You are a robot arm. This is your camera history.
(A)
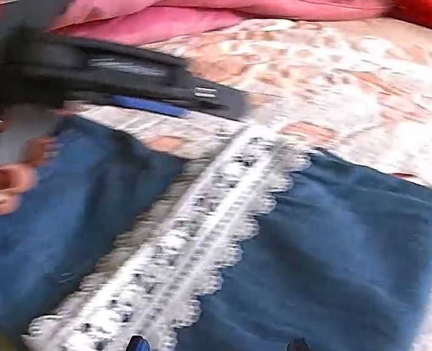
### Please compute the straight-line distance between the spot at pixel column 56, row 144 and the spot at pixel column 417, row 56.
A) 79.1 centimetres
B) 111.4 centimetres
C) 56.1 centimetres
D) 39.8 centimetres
C

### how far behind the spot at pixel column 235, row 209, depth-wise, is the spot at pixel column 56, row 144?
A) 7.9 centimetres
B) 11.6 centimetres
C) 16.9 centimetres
A

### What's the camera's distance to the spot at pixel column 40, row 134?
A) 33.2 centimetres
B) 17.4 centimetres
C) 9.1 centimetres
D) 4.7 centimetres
B

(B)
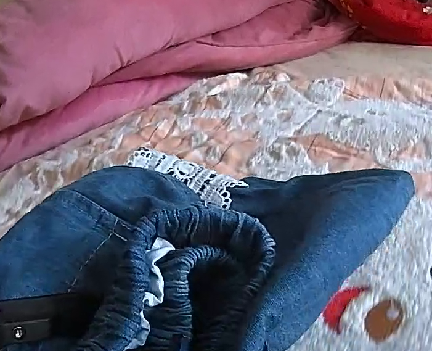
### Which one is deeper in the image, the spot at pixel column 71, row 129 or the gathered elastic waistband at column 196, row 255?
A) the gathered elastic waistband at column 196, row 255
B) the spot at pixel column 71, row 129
B

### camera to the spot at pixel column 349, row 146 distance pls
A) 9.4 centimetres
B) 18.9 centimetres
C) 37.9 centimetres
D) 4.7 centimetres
C

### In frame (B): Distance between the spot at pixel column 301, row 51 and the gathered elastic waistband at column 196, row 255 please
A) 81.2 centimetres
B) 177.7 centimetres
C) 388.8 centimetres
A

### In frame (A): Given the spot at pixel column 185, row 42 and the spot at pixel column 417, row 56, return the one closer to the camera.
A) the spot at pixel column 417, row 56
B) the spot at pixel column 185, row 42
A

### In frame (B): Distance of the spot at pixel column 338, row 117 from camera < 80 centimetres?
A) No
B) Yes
B

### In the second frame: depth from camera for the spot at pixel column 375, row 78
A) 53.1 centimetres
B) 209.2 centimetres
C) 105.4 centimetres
A

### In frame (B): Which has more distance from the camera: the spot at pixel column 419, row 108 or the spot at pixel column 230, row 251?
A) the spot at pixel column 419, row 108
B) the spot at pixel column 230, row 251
A

